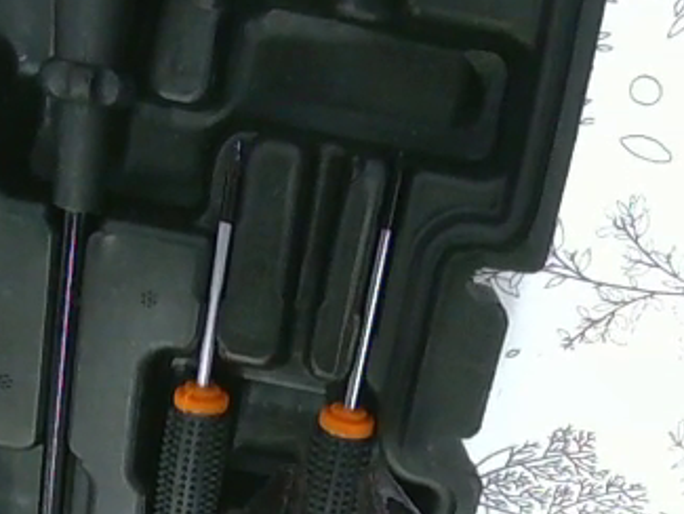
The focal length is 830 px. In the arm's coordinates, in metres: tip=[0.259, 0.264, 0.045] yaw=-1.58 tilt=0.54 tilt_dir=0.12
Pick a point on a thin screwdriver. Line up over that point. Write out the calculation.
Thin screwdriver: at (337, 462)
Going straight down, the gripper lands at: (338, 435)
Gap right in the image: about -0.001 m
Gap up in the image: about -0.006 m
Image right, in the arm's axes = (cos(yaw), sin(yaw)) = (cos(-1.58), sin(-1.58)) = (-0.009, -1.000)
Image up, in the arm's axes = (-sin(yaw), cos(yaw)) = (1.000, -0.009)
Move = gap right * image right + gap up * image up = -0.001 * (-0.009, -1.000) + (-0.006) * (1.000, -0.009) = (-0.006, 0.001) m
Goal = tip + move = (0.259, 0.264) + (-0.006, 0.001) = (0.253, 0.265) m
Length of the move = sqrt((-0.006)^2 + 0.001^2) = 0.006 m
Lined up before the move (within 0.02 m)? 0.006 < 0.02, so yes
